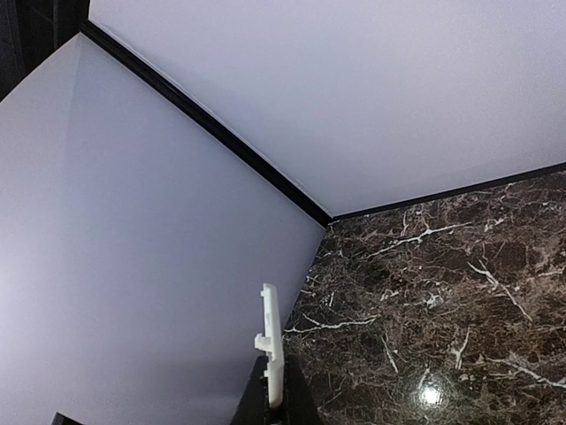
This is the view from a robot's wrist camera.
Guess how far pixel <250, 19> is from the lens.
Roughly 487 millimeters from the viewpoint.

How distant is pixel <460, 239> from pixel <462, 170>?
Best guess: 154 millimeters.

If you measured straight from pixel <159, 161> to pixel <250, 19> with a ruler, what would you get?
Roughly 404 millimeters in a straight line.

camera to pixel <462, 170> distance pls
It's roughly 553 millimeters from the lens.

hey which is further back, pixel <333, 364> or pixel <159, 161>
Pixel <159, 161> is the more distant one.

